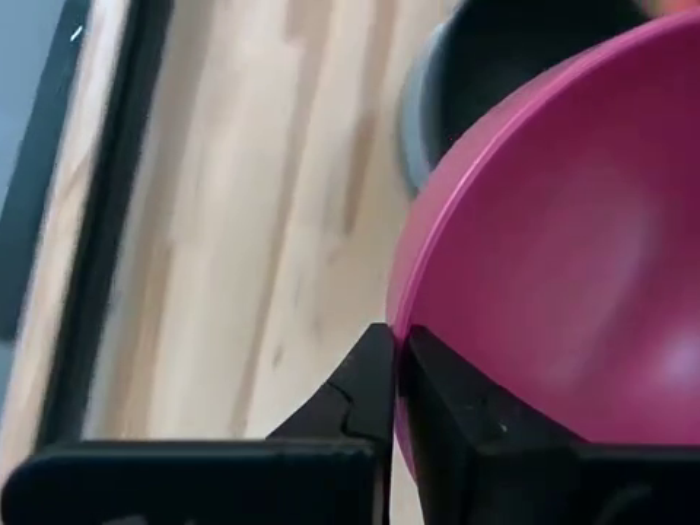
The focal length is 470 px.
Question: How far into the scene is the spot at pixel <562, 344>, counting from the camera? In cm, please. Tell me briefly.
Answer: In this image, the depth of the spot at pixel <562, 344> is roughly 15.8cm.

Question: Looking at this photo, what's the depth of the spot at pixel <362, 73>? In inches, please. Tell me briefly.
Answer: Seen from the camera, the spot at pixel <362, 73> lies at a depth of 12.6in.

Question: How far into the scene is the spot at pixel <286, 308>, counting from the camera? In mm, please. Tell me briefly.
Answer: In camera coordinates, the spot at pixel <286, 308> has a depth of 312mm.

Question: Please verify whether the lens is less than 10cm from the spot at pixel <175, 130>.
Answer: No

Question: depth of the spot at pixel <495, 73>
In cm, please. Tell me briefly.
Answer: The estimated depth of the spot at pixel <495, 73> from the camera is 28.9cm.

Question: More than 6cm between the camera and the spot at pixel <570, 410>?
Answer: Yes

